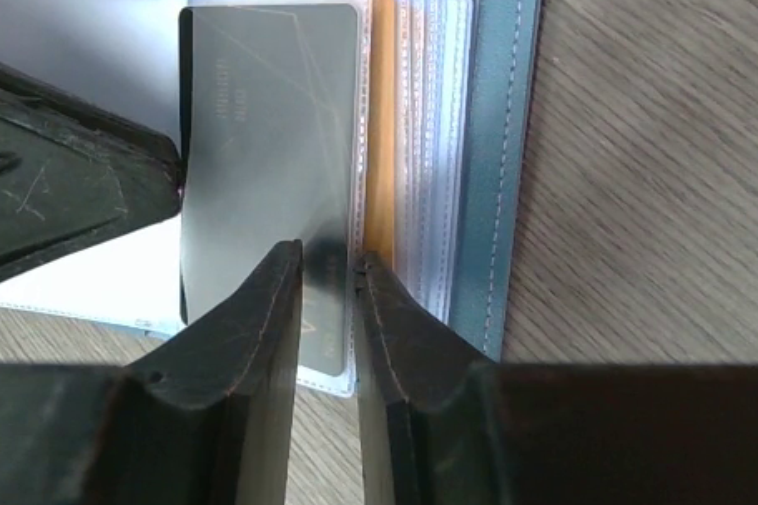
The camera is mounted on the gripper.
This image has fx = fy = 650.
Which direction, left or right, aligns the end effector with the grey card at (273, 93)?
Should be left.
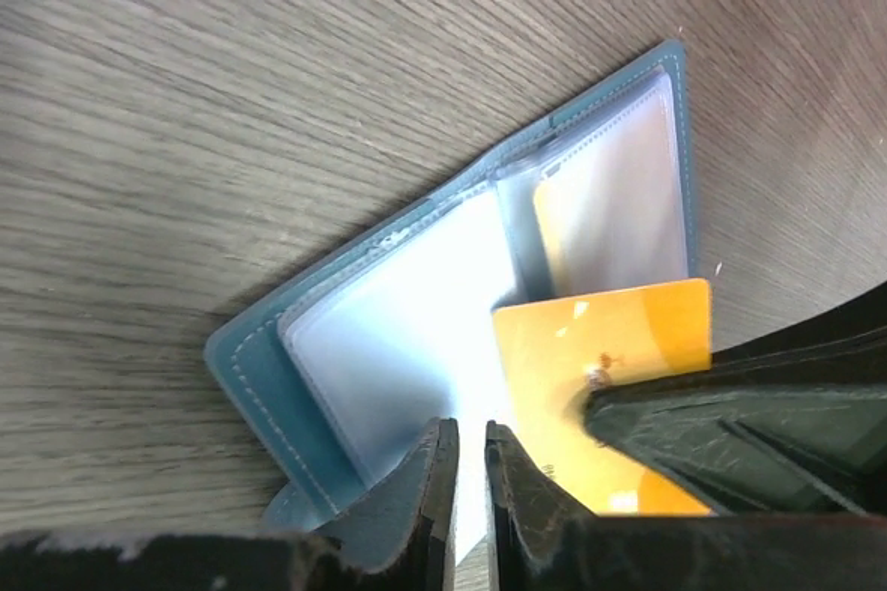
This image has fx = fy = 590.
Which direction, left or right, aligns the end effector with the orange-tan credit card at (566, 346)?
Should be right.
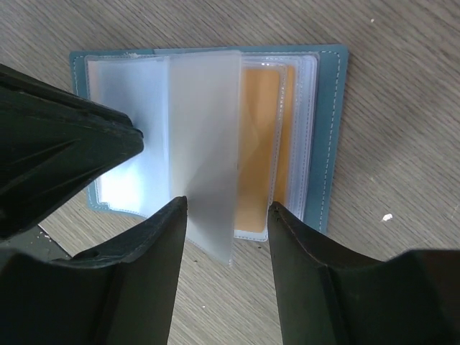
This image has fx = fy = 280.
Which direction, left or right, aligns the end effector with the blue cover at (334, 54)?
Should be right.
